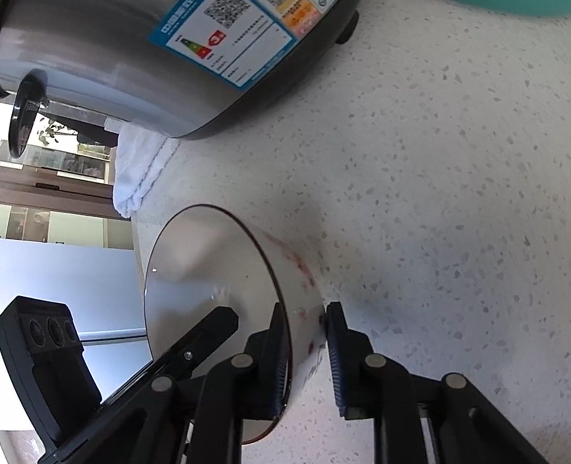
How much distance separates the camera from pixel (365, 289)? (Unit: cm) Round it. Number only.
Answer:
13
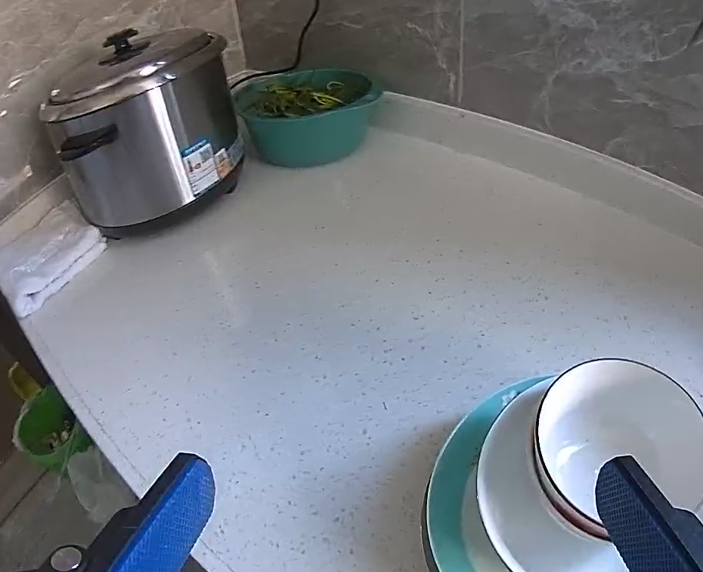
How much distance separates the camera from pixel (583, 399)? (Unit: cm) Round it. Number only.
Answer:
25
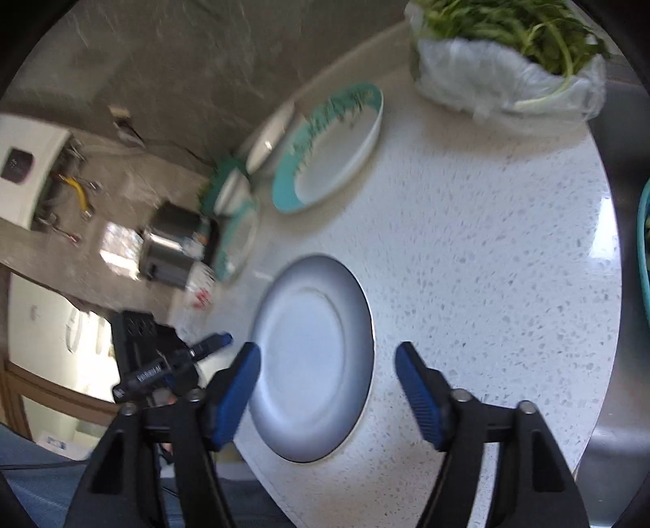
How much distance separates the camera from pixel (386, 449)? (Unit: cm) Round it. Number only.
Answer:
13
